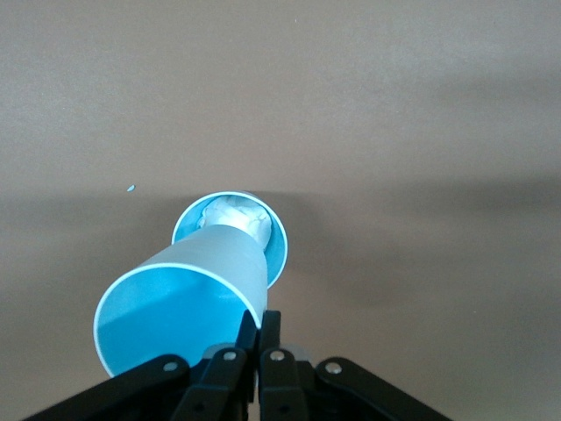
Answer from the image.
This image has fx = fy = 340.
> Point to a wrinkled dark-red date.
I don't see any wrinkled dark-red date in this image.
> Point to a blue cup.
(180, 303)
